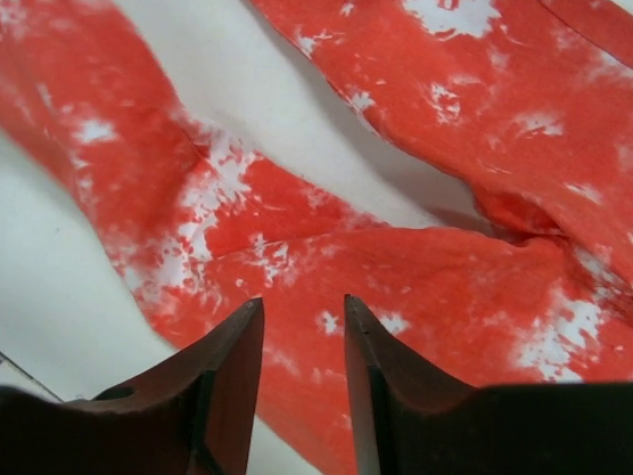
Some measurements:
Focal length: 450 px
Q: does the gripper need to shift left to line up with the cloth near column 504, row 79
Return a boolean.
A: False
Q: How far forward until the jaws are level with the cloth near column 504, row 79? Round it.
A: Something like 24 cm.
